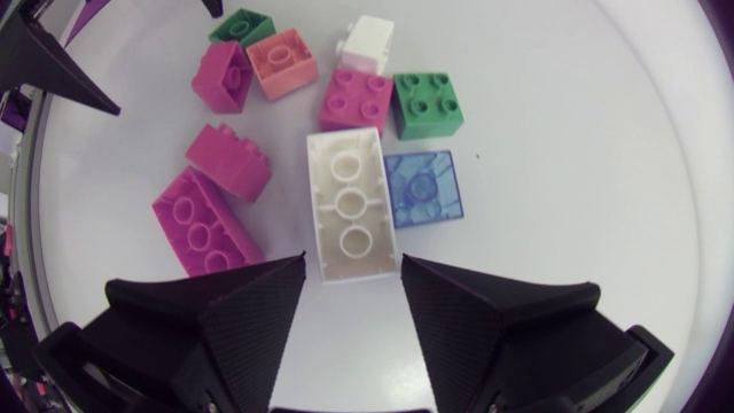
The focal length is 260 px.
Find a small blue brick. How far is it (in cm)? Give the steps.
Pixel: (421, 176)
Edges: (418, 153), (429, 223)
Apparent size = √((429 − 418)² + (223 − 153)²) = 71 px
Physical size ≈ 3.1 cm
Depth = focal length × physical size ÷ apparent size = 260 × 3.1 ÷ 71 = 11.4 cm
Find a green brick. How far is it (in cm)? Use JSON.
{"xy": [427, 109], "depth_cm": 11.5}
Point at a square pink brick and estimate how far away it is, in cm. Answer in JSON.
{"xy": [281, 57], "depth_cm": 12.8}
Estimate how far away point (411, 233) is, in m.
0.126
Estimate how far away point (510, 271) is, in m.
0.122
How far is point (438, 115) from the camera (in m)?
0.119
